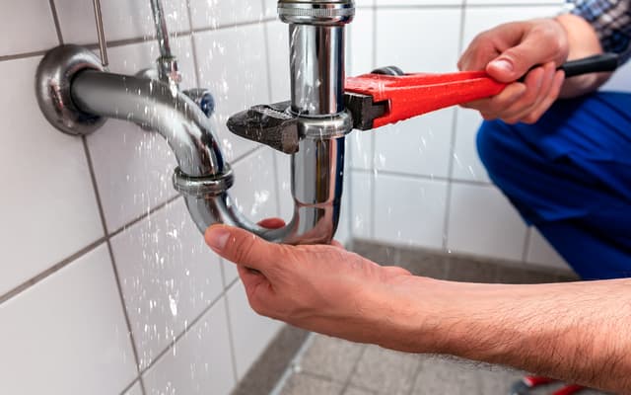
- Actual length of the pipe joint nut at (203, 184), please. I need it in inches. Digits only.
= 1.8
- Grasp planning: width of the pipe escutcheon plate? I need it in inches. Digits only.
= 2.5
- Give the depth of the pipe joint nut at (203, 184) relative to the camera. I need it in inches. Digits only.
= 20.2
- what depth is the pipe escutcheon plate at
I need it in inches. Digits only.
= 19.6
